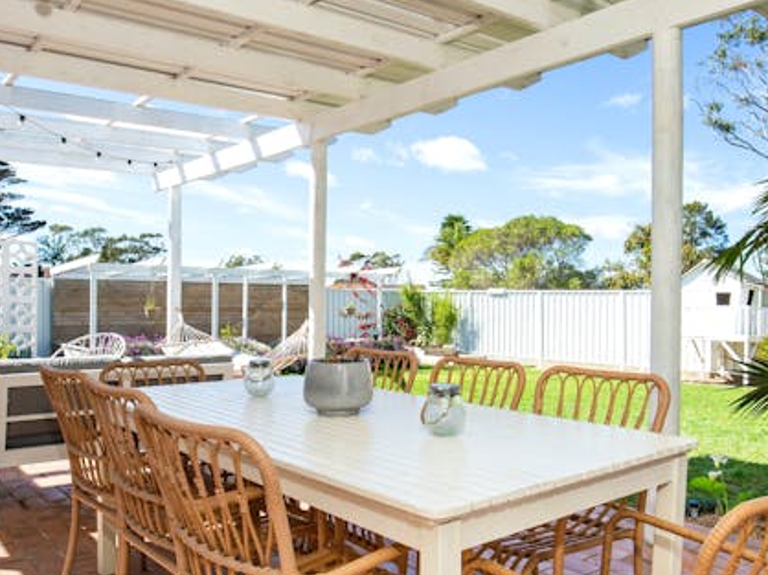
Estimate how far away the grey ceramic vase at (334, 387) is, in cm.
258.8
